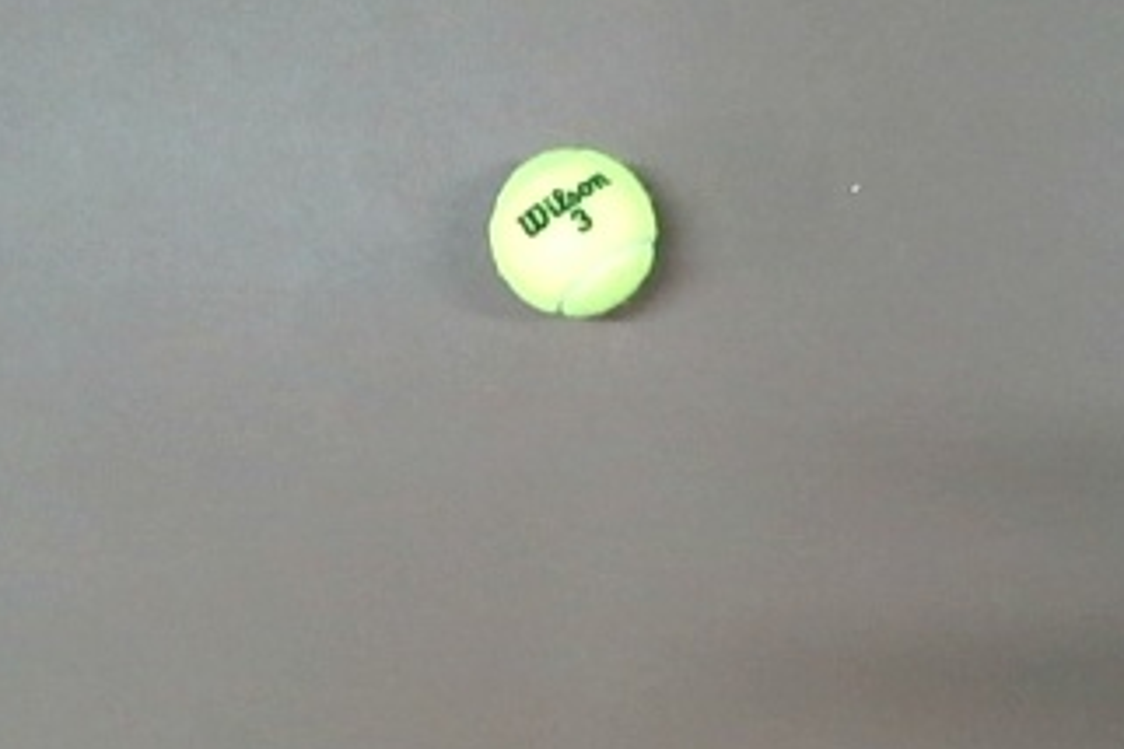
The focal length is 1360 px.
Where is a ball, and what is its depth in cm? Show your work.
Position in the image: (572, 222)
Edge pixels: (488, 232), (656, 232)
Span in the image = 656 − 488 = 168 px
Actual span ≈ 6.8 cm
Distance from the camera = focal length × actual span / span in the image = 1360 × 6.8 / 168 = 55.0 cm
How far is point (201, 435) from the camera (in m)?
0.626
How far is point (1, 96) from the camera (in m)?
0.598
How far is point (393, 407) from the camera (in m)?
0.620
